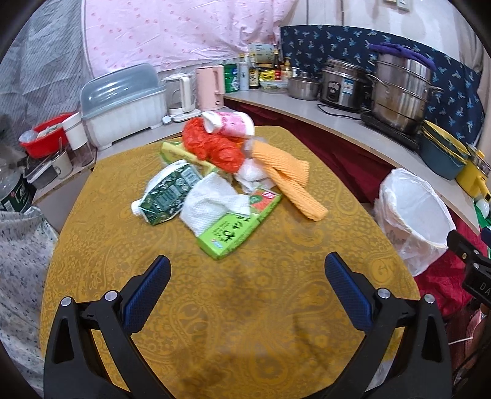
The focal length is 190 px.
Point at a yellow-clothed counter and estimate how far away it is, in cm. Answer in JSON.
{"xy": [276, 307], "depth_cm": 20.6}
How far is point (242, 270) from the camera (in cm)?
24.7
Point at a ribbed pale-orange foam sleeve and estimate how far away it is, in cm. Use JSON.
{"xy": [288, 175], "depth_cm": 35.1}
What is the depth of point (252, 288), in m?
0.23
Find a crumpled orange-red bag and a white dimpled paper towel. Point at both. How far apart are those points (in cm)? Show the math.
Crumpled orange-red bag: pixel (212, 147), depth ≈ 32.2 cm
White dimpled paper towel: pixel (212, 203), depth ≈ 27.4 cm
Difference across the image ≈ 9.7 cm
Depth difference = 32.2 - 27.4 = 4.8 cm
Straight-line distance = √(difference across the image² + depth difference²) = √(9.7² + 4.8²) = 10.8 cm
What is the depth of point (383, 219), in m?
0.33
